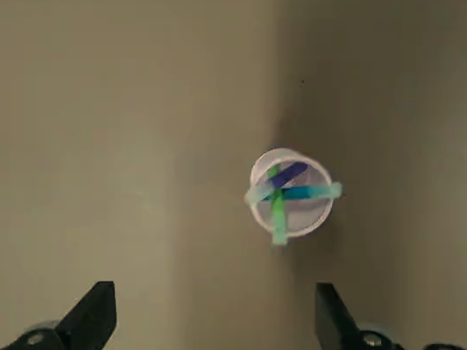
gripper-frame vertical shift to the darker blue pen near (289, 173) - Up by 0.02 metres
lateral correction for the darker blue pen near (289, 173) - Right
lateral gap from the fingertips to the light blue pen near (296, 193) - Right by 0.07 metres
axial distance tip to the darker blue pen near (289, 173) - 0.26 metres
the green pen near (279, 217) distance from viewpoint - 0.38 metres
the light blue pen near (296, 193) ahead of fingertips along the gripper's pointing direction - 0.23 metres
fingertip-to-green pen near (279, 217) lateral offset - Right by 0.05 metres
